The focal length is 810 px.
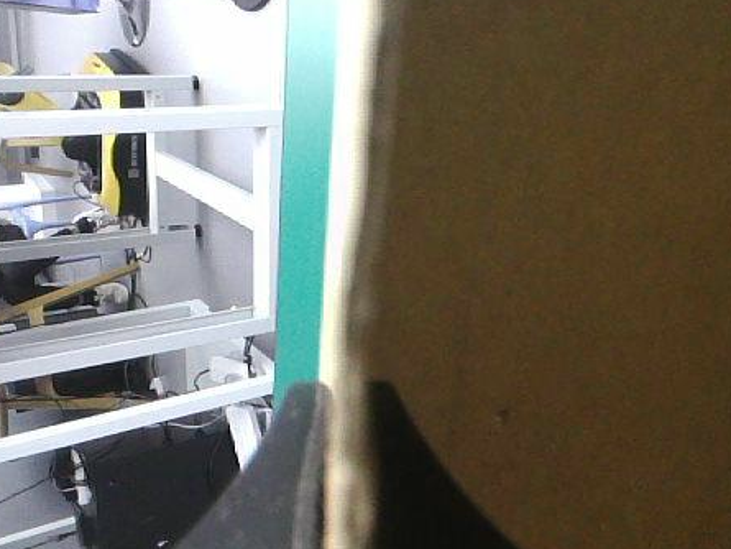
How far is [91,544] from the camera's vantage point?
119.55 inches

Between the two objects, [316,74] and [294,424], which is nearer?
[294,424]

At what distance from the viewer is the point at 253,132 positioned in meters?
2.949

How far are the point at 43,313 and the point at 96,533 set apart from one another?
2234 millimetres

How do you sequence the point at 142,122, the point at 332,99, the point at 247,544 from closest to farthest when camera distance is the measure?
the point at 247,544
the point at 332,99
the point at 142,122

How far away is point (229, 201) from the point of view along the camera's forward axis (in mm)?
3386

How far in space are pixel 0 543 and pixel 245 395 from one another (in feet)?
3.964

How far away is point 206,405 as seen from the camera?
2.881 metres

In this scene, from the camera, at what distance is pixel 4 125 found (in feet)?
7.209

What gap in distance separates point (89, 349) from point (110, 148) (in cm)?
237.8

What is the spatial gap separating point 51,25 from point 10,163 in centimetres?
112.8

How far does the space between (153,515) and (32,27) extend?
4193mm

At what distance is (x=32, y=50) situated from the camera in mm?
5931

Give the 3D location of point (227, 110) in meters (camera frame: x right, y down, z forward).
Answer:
(-0.465, -0.552, 2.702)

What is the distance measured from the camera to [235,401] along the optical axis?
2.982m

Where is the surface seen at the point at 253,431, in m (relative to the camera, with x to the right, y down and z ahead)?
(-0.426, 0.597, 3.128)

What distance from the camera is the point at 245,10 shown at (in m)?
3.288

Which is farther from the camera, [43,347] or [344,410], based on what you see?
[43,347]

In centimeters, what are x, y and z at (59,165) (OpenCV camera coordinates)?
(-202.2, -72.5, 531.0)

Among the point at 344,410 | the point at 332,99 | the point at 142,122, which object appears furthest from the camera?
the point at 142,122

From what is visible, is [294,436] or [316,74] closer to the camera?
[294,436]

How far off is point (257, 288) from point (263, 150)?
1.727 ft

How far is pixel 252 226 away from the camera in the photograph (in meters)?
3.137
